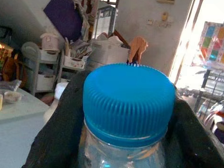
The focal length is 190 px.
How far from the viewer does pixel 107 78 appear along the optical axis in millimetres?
67

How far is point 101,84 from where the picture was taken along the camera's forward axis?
6.5cm

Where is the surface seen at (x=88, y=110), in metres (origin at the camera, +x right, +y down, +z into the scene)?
(-0.008, 0.009, 0.063)

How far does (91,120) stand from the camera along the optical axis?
63 mm

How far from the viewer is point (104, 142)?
63 millimetres

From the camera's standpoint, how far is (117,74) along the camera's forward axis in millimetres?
68

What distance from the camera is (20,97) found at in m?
1.137

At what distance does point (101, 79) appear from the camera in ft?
0.220

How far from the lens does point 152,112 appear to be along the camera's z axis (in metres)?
0.059

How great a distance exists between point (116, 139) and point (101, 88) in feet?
0.055

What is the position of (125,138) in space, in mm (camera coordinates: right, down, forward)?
(4, 17, 60)

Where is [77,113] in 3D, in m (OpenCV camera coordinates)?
(-0.012, 0.010, 0.063)

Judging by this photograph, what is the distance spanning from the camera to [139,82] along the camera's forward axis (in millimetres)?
67
